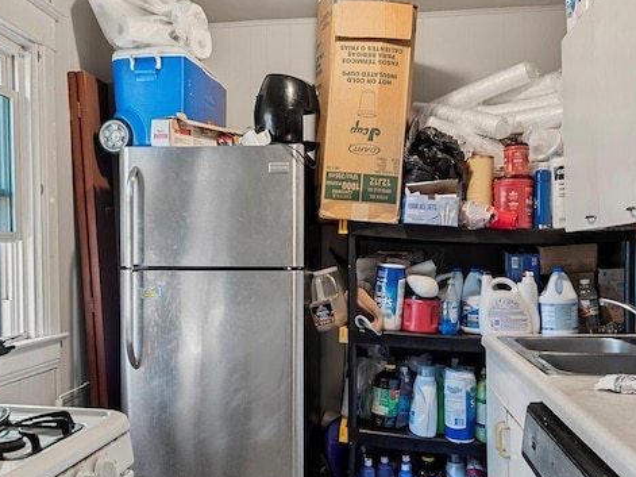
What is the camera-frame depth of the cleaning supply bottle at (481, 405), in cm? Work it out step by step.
Opposite edges: (481, 369), (481, 442)
Actual size across the line of sight ≈ 29.7 cm
Size in pixels = 442 - 369 = 73 px
Focal length ≈ 530 px
Distance = focal length × actual size / size in pixels = 530 × 29.7 / 73 = 215.6 cm
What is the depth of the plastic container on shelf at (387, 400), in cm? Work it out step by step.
Opposite edges: (388, 364), (382, 428)
Actual size across the line of sight ≈ 27.6 cm
Size in pixels = √((388 - 382)² + (428 - 364)²) = 64 px
Distance = focal length × actual size / size in pixels = 530 × 27.6 / 64 = 228.6 cm
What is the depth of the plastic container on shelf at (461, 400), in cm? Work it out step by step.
Opposite edges: (460, 366), (458, 443)
Actual size across the line of sight ≈ 31.1 cm
Size in pixels = √((460 - 458)² + (443 - 366)²) = 77 px
Distance = focal length × actual size / size in pixels = 530 × 31.1 / 77 = 214.1 cm
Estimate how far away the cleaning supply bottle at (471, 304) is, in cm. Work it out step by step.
Opposite edges: (473, 268), (469, 333)
Actual size across the line of sight ≈ 27.2 cm
Size in pixels = √((473 - 469)² + (333 - 268)²) = 65 px
Distance = focal length × actual size / size in pixels = 530 × 27.2 / 65 = 221.8 cm
